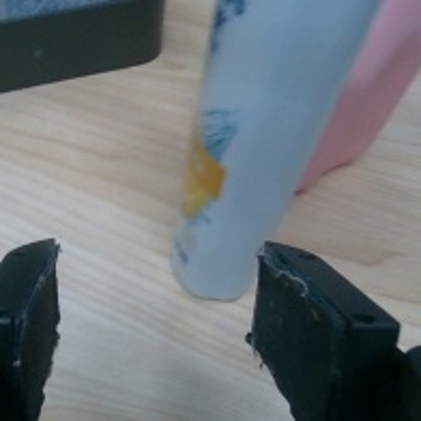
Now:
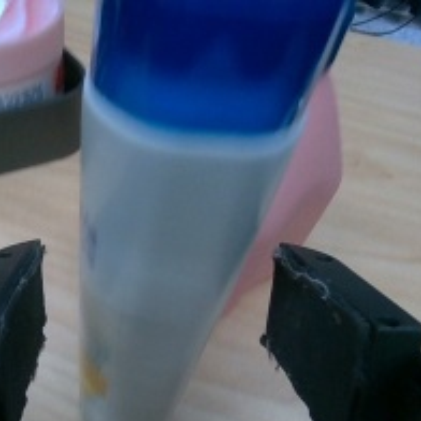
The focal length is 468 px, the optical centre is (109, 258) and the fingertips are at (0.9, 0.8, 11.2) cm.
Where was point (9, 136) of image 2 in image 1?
[95, 34]
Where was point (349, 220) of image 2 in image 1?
out of view
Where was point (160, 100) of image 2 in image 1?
out of view
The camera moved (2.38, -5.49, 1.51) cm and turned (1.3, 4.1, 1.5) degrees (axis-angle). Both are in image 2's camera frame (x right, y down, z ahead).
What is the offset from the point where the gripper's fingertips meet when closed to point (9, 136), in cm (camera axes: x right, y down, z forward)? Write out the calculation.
Match in image 1: (95, 34)
Lens distortion: small
With the camera's turn undone = (95, 34) rotated by (-1.3, -4.1, -1.5) degrees = (56, 47)
Shift in y = 47 - 136 = -89 px
Pixels from centre = 47 - 258 = -211 px
Depth = (focal length · move down - pixels from centre · move ahead) / shift = (468 · (-5.49) - (-211) · 1.51) / (-89) = (-2569.32 - (-318.61)) / (-89) = -2250.71 / (-89) = 25.3 cm
Right of the camera = (x - centre x) · depth / focal length = (9 - 109) · 25.3 / 468 = -5.4 cm
Down from the camera = (y - centre y) · depth / focal length = (136 - 258) · 25.3 / 468 = -6.6 cm
From the fingertips = (right, down, depth) - fingertips = (-5.4, -6.6, 25.3) - (0.9, 0.8, 11.2) = (-6.3, -7.4, 14.1) cm
Between the fingers? no
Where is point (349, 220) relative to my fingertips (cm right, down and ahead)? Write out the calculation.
Match in image 1: out of view, so can't triangulate
Depth by eye ≈ 26.0 cm
Right of the camera = (x - centre x) · depth / focal length = (349 - 109) · 26.0 / 468 = 13.3 cm
Down from the camera = (y - centre y) · depth / focal length = (220 - 258) · 26.0 / 468 = -2.1 cm
From the fingertips = (right, down, depth) - fingertips = (13.3, -2.1, 26.0) - (0.9, 0.8, 11.2) = (12.4, -2.9, 14.8) cm
Between the fingers? no
